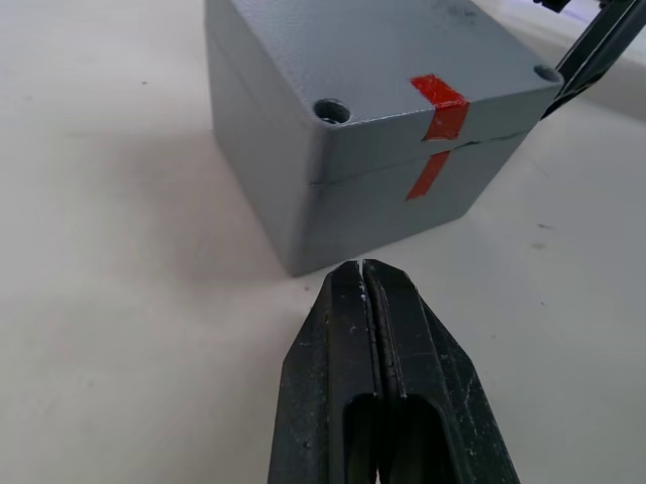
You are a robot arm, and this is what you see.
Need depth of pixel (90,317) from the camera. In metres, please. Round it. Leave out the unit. 0.10
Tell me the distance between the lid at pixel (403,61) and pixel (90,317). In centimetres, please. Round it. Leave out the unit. 10
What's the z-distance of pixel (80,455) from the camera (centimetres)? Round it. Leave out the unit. 8
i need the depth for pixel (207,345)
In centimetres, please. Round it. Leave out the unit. 10
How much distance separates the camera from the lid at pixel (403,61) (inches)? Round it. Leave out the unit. 4
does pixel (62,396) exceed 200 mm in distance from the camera No.
